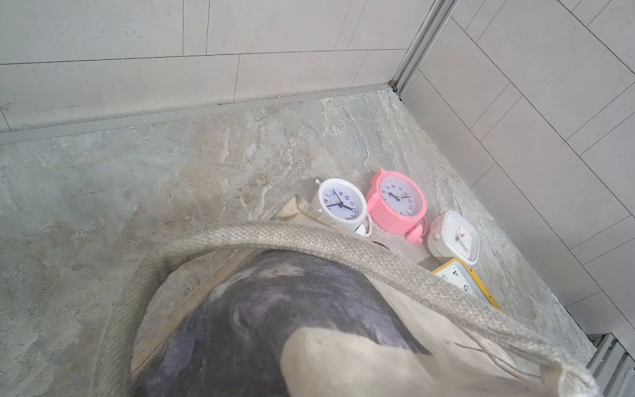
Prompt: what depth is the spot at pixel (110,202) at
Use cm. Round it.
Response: approximately 44 cm

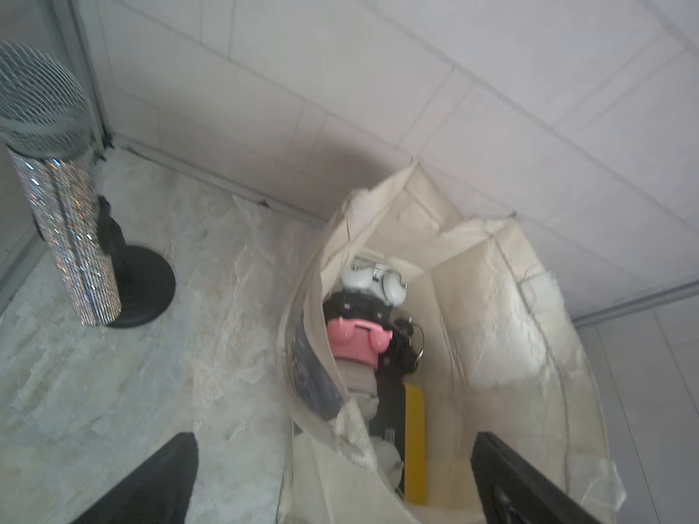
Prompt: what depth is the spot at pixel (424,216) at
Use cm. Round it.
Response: approximately 31 cm

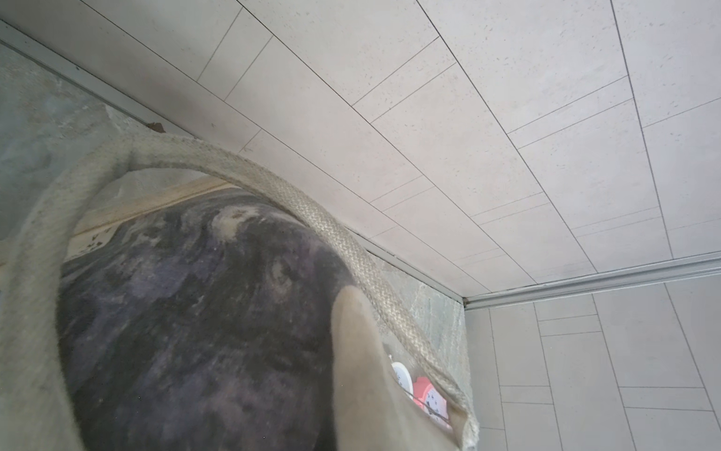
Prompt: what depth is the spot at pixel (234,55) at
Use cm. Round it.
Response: approximately 36 cm

